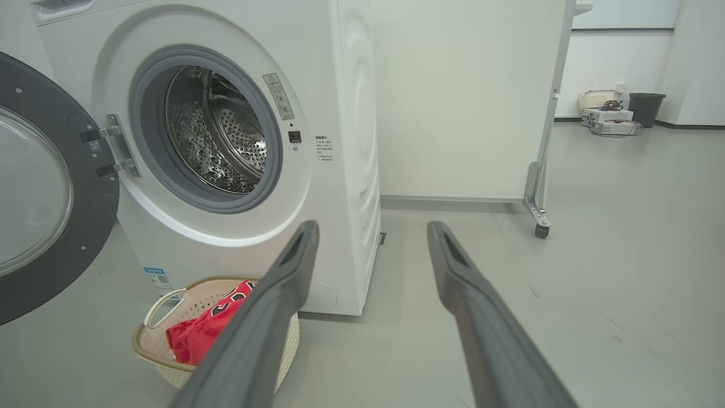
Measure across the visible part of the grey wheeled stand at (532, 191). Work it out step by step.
True size ~ 27.3 cm
Opposite edges: (529, 167), (540, 237)
Size in the image = sqrt((540 - 529)**2 + (237 - 167)**2) = 71 px
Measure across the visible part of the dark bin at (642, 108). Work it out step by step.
True size ~ 32.0 cm
Opposite edges: (628, 107), (658, 111)
Size in the image = sqrt((658 - 628)**2 + (111 - 107)**2) = 30 px
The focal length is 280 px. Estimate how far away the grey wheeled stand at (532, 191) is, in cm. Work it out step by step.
Depth = focal length * true size / size in the image = 280 * 27.3 / 71 = 107.7 cm
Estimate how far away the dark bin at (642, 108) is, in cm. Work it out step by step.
Depth = focal length * true size / size in the image = 280 * 32.0 / 30 = 298.7 cm
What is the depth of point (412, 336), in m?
0.667
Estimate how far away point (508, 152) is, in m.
1.032
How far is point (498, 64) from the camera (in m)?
0.912
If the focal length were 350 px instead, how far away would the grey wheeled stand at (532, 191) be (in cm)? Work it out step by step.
Depth = focal length * true size / size in the image = 350 * 27.3 / 71 = 134.6 cm
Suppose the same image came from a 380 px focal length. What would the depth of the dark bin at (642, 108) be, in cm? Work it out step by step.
Depth = focal length * true size / size in the image = 380 * 32.0 / 30 = 405.3 cm
